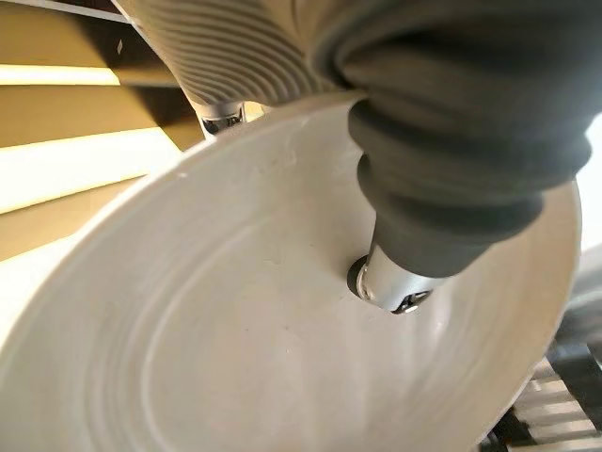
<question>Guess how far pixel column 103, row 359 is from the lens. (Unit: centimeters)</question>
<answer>Its depth is about 8.1 cm.</answer>
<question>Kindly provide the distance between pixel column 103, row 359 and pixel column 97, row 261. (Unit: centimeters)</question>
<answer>I'd say 3.4 cm.</answer>
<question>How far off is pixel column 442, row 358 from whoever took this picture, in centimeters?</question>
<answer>Close to 16.7 cm.</answer>
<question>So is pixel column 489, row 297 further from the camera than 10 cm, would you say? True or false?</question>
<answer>true</answer>
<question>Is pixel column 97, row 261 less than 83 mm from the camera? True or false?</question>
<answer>true</answer>
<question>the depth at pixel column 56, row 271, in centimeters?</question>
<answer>Its depth is about 6.0 cm.</answer>
